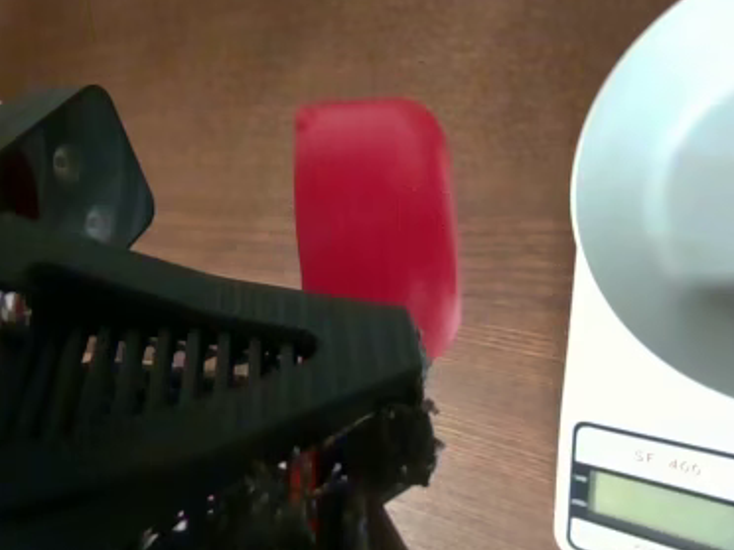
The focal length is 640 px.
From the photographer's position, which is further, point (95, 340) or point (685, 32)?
point (685, 32)

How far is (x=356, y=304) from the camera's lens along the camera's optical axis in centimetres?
10.0

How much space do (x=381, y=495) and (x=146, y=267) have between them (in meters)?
0.053

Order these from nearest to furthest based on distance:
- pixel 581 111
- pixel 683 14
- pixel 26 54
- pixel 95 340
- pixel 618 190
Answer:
pixel 95 340 → pixel 683 14 → pixel 618 190 → pixel 581 111 → pixel 26 54

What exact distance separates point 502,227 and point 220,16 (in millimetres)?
238

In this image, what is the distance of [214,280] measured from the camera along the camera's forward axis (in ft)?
0.334

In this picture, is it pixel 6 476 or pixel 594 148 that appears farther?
pixel 594 148

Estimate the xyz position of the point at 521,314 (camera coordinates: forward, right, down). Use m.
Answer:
(0.295, 0.070, 0.018)

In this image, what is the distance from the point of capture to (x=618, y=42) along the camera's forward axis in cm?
27.2

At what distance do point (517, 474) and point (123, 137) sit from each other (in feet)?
0.738

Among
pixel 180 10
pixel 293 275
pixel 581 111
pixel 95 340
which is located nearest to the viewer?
pixel 95 340

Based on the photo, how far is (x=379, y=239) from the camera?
113 mm

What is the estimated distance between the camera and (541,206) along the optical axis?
0.950 feet

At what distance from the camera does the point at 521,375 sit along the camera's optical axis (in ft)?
0.969

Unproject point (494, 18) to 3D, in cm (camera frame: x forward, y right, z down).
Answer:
(30.2, 5.9, -12.0)

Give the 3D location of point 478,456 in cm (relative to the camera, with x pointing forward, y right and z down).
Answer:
(30.7, 5.2, 8.6)

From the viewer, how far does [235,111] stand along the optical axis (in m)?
0.397

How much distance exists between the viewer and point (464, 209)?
0.311 metres

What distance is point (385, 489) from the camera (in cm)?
10.2

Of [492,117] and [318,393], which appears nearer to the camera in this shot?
[318,393]

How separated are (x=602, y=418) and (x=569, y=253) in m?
0.071

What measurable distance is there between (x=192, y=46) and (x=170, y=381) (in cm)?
37.5
